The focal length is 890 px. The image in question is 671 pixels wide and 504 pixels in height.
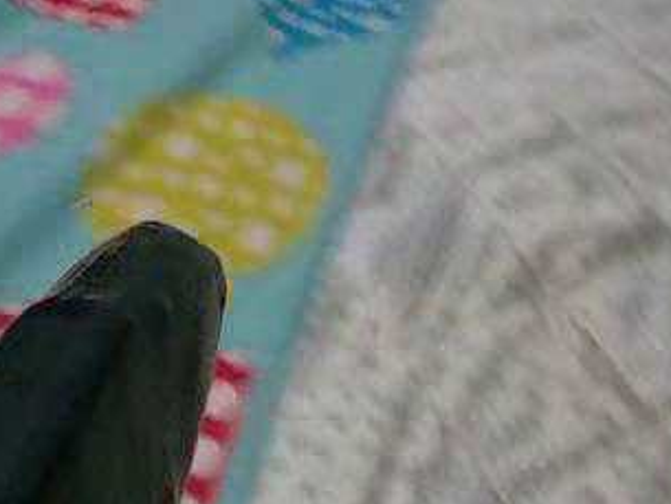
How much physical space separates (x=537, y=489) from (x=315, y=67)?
213 millimetres

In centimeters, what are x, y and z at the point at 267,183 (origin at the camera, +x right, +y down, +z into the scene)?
(-2.6, -2.7, 35.9)

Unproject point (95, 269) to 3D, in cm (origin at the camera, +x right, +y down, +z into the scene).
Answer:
(-2.3, 0.2, 9.1)

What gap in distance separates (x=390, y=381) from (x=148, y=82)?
17.1 centimetres

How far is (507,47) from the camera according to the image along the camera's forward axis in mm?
430

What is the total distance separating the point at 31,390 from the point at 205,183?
0.291m

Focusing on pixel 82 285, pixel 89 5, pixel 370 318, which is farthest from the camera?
pixel 89 5

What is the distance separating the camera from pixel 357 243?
1.132 feet

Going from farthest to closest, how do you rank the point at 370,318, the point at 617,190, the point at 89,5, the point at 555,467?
the point at 89,5
the point at 617,190
the point at 370,318
the point at 555,467

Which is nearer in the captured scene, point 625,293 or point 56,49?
point 625,293

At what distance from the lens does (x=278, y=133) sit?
377mm

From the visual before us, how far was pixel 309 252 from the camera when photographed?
0.339 metres

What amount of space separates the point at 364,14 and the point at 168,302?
1.210 feet

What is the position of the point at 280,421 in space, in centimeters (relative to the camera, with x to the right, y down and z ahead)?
(-1.7, 5.5, 29.7)

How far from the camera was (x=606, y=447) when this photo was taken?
0.973 ft

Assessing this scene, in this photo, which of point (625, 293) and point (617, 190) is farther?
point (617, 190)

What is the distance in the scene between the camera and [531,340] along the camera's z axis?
1.058ft

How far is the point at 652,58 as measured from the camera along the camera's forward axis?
43.6 centimetres

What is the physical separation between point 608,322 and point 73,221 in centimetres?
20.1

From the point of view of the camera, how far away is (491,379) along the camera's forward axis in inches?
12.23

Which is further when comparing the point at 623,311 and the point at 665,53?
the point at 665,53

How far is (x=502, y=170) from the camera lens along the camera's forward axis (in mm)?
377

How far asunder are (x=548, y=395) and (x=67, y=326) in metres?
0.256
